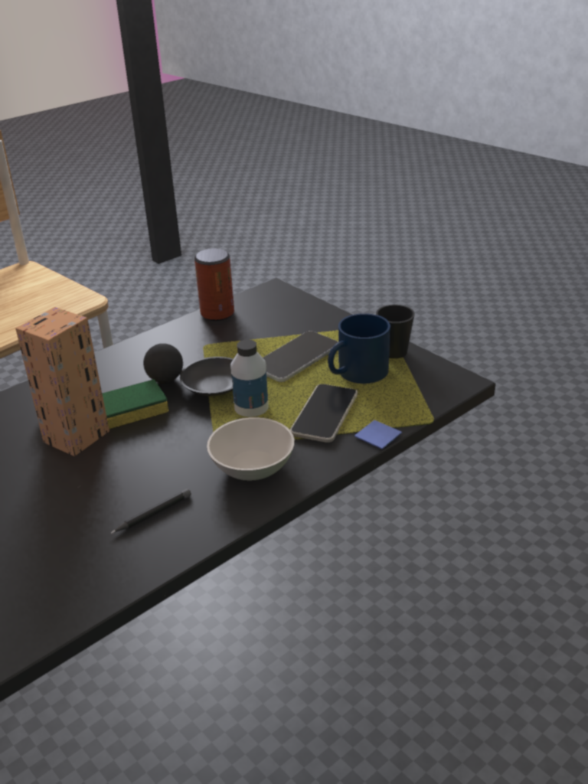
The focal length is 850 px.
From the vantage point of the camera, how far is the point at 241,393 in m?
1.319

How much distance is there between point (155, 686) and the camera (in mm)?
1794

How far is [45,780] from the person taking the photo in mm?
1623

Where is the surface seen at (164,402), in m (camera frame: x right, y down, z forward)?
(-0.206, 0.016, 1.349)

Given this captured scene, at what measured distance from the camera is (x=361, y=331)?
4.743ft

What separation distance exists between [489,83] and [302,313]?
3.448 meters

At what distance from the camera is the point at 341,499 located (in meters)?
2.270

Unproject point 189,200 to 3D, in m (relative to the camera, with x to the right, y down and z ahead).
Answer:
(-0.512, -0.940, 4.165)

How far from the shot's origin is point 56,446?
1.289 meters

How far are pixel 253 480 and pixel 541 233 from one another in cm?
282.9

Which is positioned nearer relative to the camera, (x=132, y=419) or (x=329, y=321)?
(x=132, y=419)

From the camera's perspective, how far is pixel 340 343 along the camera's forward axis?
1.370 metres

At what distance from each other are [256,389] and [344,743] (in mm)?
792

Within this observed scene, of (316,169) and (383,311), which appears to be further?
(316,169)

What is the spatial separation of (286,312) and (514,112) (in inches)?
133.81

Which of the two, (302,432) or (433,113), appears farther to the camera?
(433,113)

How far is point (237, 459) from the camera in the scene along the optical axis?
1246 millimetres
